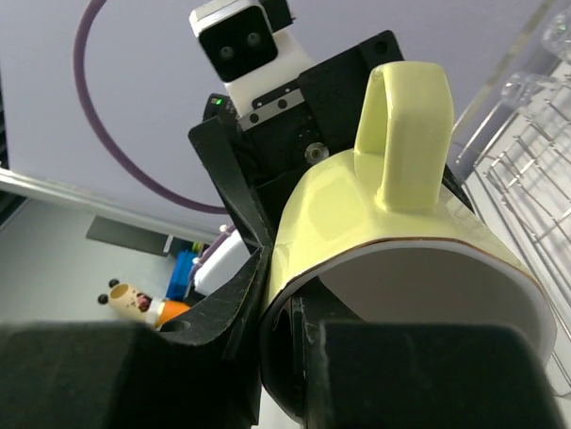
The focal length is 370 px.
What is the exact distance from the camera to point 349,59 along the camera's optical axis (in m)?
0.218

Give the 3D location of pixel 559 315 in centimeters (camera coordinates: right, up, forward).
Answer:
(32.9, -12.1, 43.3)

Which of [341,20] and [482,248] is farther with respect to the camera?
[341,20]

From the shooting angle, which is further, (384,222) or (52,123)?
(52,123)

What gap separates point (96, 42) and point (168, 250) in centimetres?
51.3

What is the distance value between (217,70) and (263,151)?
58mm

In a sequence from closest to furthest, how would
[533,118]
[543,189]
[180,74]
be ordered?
[543,189] < [533,118] < [180,74]

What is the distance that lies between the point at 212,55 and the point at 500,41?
541 millimetres

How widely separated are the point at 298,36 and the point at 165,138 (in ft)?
1.051

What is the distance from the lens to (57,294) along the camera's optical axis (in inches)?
115.15

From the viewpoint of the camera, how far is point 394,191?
0.103 m

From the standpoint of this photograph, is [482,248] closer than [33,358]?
No

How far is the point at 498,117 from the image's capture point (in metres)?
0.587

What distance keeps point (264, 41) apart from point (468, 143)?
1.643 ft

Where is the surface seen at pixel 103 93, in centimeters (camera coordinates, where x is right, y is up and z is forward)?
(-33.1, 21.9, 67.0)

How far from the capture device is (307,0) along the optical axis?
0.545m

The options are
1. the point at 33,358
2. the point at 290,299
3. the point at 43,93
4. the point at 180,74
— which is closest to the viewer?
the point at 33,358

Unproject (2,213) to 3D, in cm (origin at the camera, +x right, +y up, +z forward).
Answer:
(-248.5, 0.9, 326.5)

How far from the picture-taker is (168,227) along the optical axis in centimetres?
85.1

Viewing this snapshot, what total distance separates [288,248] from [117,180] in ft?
2.549

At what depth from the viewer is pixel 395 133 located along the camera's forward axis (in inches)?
3.77

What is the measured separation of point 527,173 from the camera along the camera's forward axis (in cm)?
54.3

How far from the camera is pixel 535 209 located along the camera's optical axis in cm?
50.9
